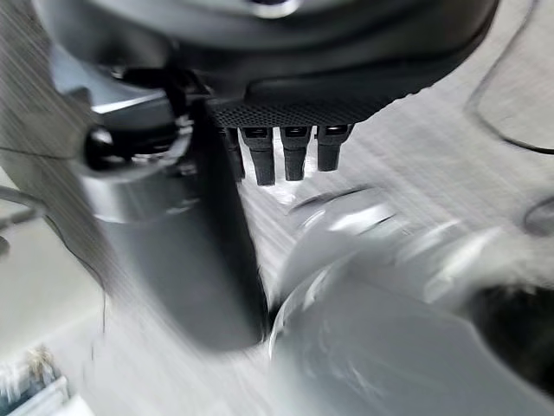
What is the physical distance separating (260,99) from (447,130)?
0.549 m

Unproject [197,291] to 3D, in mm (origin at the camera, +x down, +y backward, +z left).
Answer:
(24, -81, 24)

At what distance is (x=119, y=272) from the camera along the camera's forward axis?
1273 mm

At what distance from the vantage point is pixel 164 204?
0.208 ft

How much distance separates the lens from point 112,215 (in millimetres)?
64

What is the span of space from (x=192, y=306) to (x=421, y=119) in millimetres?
555

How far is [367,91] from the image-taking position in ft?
0.208

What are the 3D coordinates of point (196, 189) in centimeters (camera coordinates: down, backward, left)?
(-0.7, -6.4, 2.0)

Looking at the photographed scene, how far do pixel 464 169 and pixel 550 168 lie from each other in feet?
0.417

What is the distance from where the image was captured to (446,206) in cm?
52.0

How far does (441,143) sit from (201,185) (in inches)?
22.09

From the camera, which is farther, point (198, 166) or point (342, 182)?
point (342, 182)

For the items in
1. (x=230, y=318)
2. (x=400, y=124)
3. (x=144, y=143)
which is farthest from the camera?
(x=400, y=124)

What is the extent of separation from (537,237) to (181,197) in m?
0.652

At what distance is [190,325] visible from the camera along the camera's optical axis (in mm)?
90

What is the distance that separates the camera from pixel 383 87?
0.203 ft

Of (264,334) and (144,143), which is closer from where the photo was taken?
(144,143)

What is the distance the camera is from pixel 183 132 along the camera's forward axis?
2.36 inches

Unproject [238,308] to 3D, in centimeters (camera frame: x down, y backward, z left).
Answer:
(3.2, -9.1, 1.3)

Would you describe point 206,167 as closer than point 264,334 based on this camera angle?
Yes

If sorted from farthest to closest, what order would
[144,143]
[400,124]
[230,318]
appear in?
[400,124]
[230,318]
[144,143]

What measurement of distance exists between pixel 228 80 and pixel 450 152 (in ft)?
1.849

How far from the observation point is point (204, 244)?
72 millimetres
